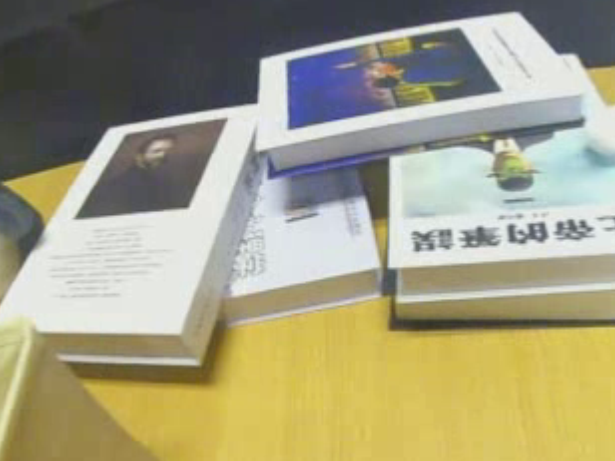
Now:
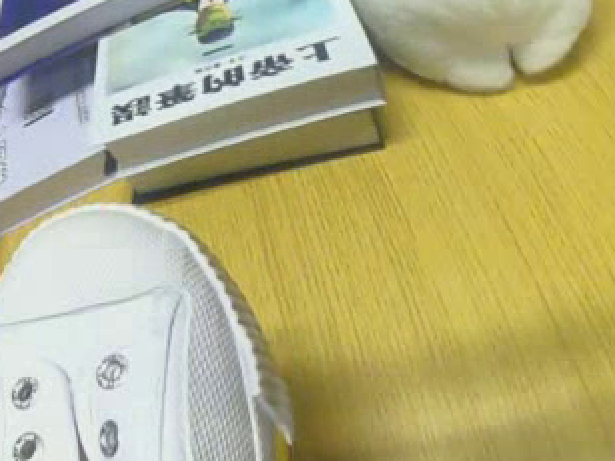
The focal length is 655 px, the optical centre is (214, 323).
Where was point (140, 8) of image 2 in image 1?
[437, 136]
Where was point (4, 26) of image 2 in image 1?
[295, 118]
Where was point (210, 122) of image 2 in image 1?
[507, 272]
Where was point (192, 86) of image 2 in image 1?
[497, 232]
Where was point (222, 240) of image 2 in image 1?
[486, 384]
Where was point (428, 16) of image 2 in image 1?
out of view
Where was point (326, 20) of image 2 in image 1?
out of view
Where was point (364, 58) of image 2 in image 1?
out of view
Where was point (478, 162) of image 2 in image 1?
out of view
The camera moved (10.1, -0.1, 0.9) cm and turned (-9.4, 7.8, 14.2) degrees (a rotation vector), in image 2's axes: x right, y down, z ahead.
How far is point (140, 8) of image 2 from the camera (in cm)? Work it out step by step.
Same point in image 1: (437, 136)
Lens distortion: too large to triangulate
Estimated depth ≈ 39.1 cm
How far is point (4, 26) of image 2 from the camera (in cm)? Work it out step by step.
Same point in image 1: (295, 118)
Lens distortion: too large to triangulate
Estimated depth ≈ 41.5 cm
